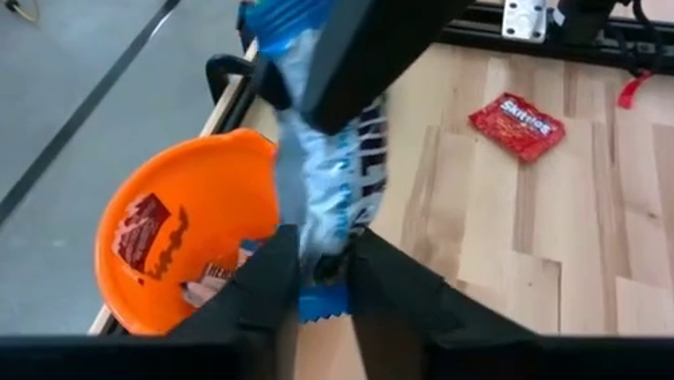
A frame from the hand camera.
Quick check: is the orange basket at (184, 232) on the right side of the gripper?
[A] No [B] Yes
[A] No
Taking the blue-and-white candy bar as reference, does the orange basket at (184, 232) lie to the right or left of it in the picture?
[A] left [B] right
[A] left
Depth from the camera, the orange basket at (184, 232) as reference: is the blue-and-white candy bar farther or closer?
[A] farther [B] closer
[B] closer
